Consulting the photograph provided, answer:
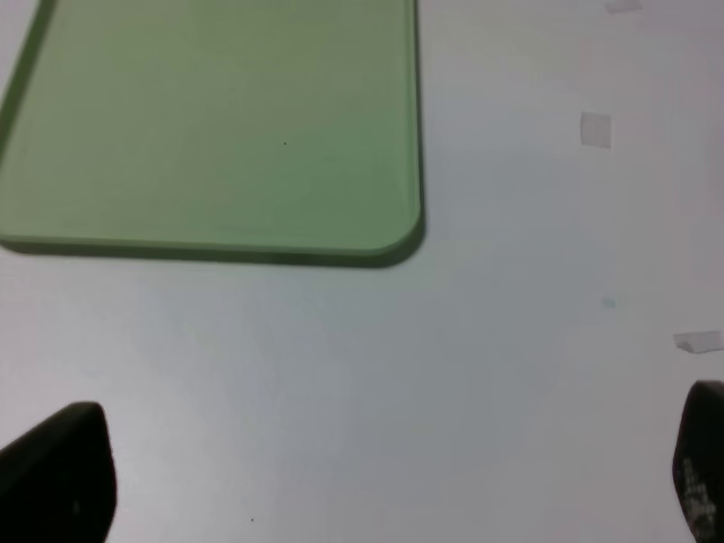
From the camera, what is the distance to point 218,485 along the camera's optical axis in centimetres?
33.8

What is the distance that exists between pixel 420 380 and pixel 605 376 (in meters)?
0.102

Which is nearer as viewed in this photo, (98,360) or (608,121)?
(98,360)

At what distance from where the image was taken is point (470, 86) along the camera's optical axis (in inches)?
19.06

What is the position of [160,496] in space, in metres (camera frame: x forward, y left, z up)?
(0.335, 0.097, -0.110)

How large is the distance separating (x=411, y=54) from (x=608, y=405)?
268 millimetres

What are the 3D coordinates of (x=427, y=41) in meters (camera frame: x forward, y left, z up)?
(0.505, -0.048, 0.165)

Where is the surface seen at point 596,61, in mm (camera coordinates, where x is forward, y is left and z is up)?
(503, -171, 149)

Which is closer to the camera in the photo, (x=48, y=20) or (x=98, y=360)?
(x=98, y=360)

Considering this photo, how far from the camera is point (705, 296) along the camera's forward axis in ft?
1.334

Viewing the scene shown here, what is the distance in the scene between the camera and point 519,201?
1.429ft

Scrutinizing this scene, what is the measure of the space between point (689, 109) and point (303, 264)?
0.294m

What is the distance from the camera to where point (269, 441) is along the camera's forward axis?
0.350m

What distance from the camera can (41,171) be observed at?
1.395 feet

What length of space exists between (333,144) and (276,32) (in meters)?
0.109

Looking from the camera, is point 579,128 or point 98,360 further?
point 579,128

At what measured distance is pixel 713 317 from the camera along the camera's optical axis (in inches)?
15.74

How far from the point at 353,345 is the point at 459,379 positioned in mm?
61

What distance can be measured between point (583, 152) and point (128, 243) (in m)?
0.294

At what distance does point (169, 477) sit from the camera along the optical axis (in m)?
0.339

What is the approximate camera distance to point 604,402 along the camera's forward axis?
37.0cm
